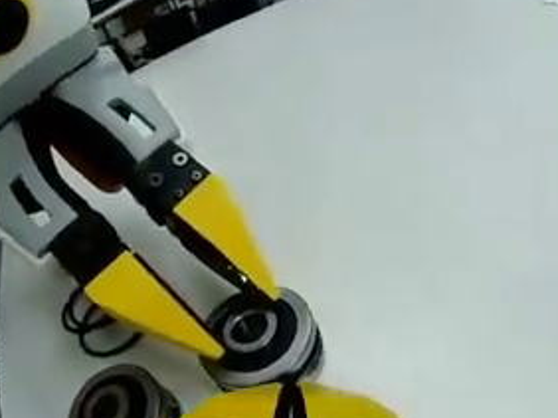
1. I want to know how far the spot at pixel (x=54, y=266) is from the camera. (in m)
Close to 0.246 m.
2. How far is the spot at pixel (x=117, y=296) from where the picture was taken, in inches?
It's about 4.9 in away.
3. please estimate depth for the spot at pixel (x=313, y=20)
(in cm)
It's roughly 50.5 cm from the lens.
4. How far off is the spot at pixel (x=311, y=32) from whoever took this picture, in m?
The camera is 0.459 m from the spot at pixel (x=311, y=32).
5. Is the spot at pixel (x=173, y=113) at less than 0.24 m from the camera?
Nope.
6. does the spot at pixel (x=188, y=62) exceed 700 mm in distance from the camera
Nope.
